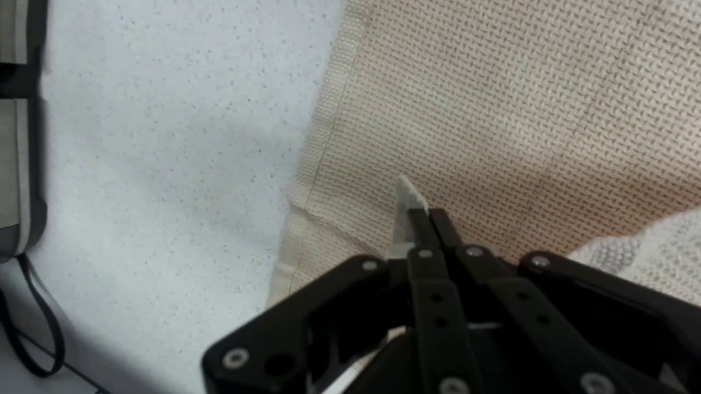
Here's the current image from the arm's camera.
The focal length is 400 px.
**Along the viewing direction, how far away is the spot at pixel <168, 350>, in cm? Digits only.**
43.1

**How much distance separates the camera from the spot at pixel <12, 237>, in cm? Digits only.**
40.6

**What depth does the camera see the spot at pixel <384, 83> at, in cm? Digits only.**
26.4

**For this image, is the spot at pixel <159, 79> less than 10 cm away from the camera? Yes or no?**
no

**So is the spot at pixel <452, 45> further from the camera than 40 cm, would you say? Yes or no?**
no

